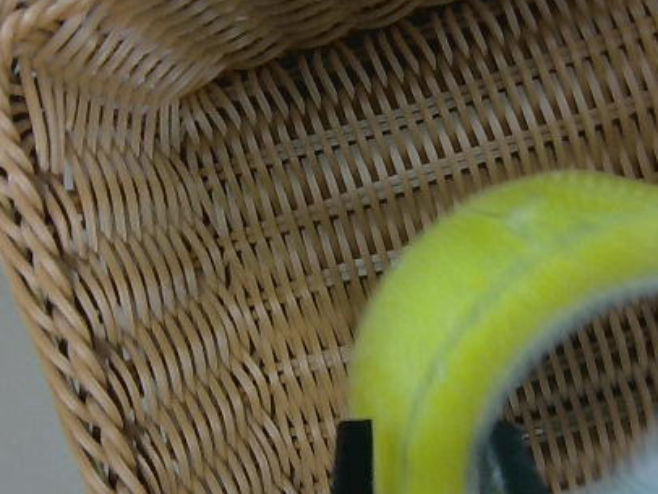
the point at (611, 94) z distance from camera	0.235 m.
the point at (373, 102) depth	0.244 m.
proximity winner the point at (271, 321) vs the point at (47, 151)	The point at (47, 151).
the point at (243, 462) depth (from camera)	0.251 m.
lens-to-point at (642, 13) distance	0.231 m.
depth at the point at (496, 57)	0.236 m.
